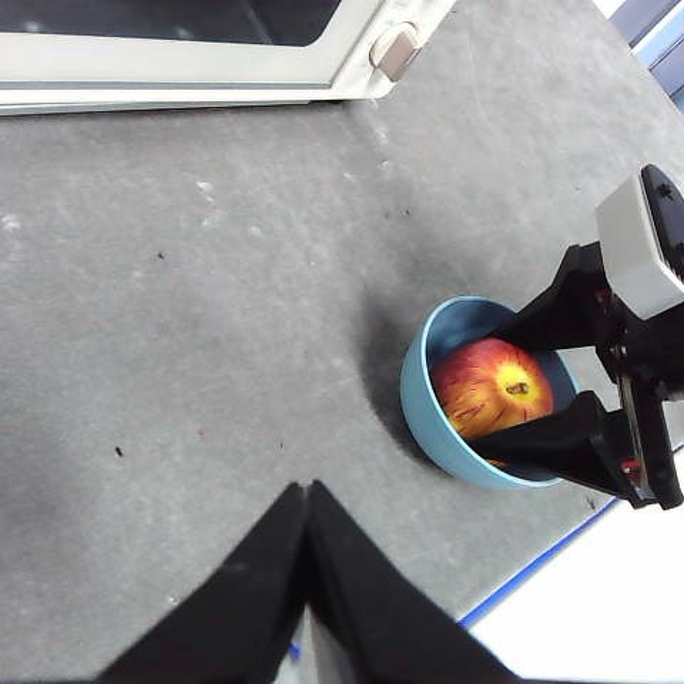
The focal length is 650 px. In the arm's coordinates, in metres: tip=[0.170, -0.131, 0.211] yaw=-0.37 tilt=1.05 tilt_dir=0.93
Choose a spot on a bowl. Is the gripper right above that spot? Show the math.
Bowl: pixel (418, 388)
Going straight down, the gripper lands at: (110, 672)
Offset right in the image ≈ 0.133 m
Offset up in the image ≈ 0.143 m
Image right, in the arm's axes = (cos(yaw), sin(yaw)) = (cos(-0.37), sin(-0.37)) = (0.932, -0.362)
Image up, in the arm's axes = (-sin(yaw), cos(yaw)) = (0.362, 0.932)
Move = offset right × image right + offset up × image up = 0.133 × (0.932, -0.362) + 0.143 × (0.362, 0.932) = (0.176, 0.085) m
Target = tip + move = (0.170, -0.131) + (0.176, 0.085) = (0.346, -0.046) m
Length of the move = √(0.176² + 0.085²) = 0.195 m
Lined up (within 0.02 m)? 0.195 ≥ 0.02, so no
